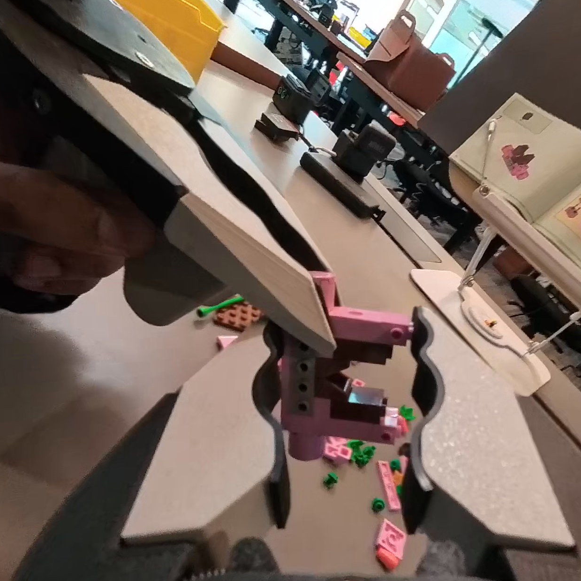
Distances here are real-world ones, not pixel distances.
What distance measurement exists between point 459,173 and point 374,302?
0.192 meters

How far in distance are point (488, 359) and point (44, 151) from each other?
449 mm

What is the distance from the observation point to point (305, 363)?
13.6 centimetres

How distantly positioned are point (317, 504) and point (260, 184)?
0.538 feet

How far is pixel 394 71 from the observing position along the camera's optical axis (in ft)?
7.225

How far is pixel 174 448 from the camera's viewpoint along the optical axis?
7.7 cm

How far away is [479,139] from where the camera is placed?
444 millimetres

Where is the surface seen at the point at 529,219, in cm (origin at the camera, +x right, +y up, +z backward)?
(26.1, 7.6, -39.2)

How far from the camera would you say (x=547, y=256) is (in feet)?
1.195

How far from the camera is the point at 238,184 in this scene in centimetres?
15.6

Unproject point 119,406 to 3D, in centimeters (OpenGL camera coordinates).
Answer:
(-8.2, -5.9, -19.4)

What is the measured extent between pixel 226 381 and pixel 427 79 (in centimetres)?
262.4

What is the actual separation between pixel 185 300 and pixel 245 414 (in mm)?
63

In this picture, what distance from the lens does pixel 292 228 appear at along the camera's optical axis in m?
0.148

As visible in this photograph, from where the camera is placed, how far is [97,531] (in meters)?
0.063

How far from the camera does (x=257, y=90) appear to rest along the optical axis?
80.5 centimetres

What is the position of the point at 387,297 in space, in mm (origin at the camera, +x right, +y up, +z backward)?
(113, -10, -428)

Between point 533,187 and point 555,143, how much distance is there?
5.6 centimetres
